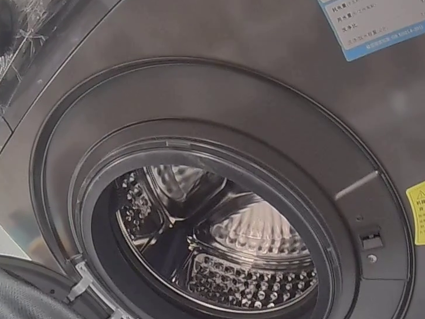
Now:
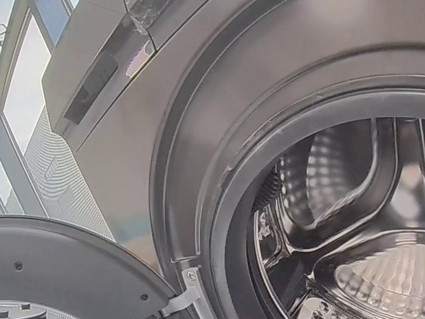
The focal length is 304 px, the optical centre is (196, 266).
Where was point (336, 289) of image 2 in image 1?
[214, 242]
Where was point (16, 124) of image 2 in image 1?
out of view
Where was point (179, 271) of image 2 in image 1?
[74, 265]
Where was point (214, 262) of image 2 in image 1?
[92, 258]
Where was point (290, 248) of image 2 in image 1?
[171, 219]
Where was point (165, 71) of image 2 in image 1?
[22, 142]
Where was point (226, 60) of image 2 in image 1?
[58, 134]
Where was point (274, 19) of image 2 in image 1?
[77, 109]
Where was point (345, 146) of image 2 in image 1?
hidden
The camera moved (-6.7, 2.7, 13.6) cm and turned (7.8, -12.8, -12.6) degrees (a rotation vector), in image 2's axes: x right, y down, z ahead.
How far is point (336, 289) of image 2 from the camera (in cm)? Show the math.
In image 1: (214, 242)
Lens distortion: too large to triangulate
Depth ≈ 53.0 cm
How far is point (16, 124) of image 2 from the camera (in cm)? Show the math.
In image 1: out of view, so can't triangulate
Depth ≈ 209.9 cm
